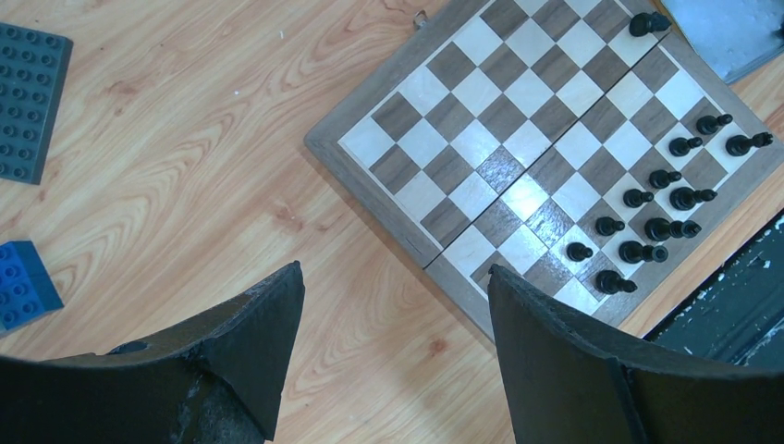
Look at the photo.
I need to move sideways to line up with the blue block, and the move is 30.0 centimetres left.
